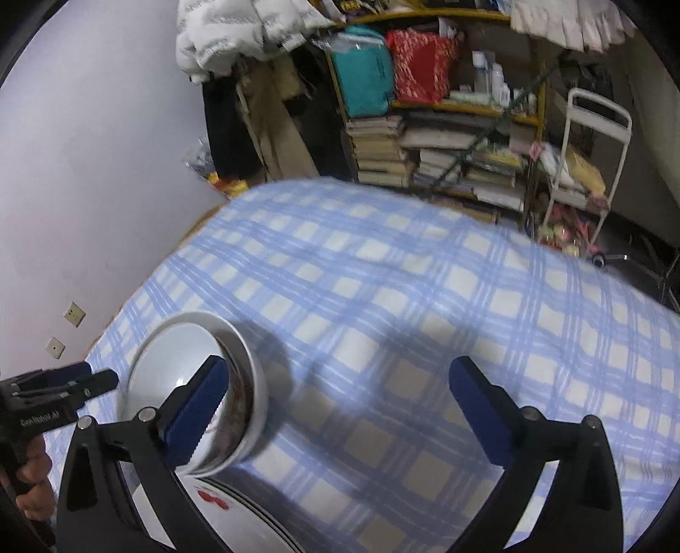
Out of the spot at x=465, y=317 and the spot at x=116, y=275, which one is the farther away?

The spot at x=116, y=275

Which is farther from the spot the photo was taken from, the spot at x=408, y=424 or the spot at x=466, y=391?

The spot at x=408, y=424

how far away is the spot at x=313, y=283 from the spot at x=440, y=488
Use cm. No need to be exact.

22 centimeters

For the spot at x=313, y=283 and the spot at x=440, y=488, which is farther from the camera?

The spot at x=313, y=283

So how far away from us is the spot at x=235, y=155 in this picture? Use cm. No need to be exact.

87 centimeters

